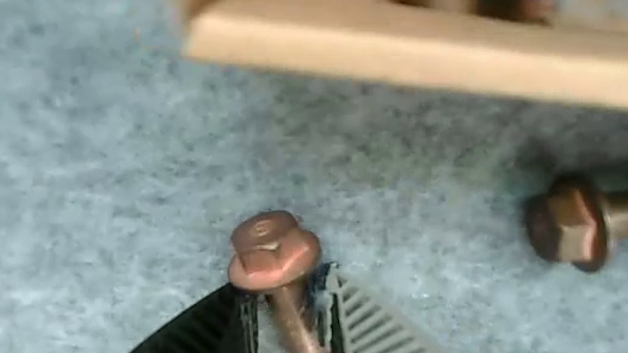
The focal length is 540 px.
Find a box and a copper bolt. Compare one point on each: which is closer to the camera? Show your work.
Box: at (334, 26), depth: about 5.9 cm
Copper bolt: at (576, 221), depth: about 10.4 cm
Depths: 5.9 < 10.4
Closer: box
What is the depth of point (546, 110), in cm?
11.0
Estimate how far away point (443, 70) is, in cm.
5.8
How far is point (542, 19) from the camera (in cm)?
9.3
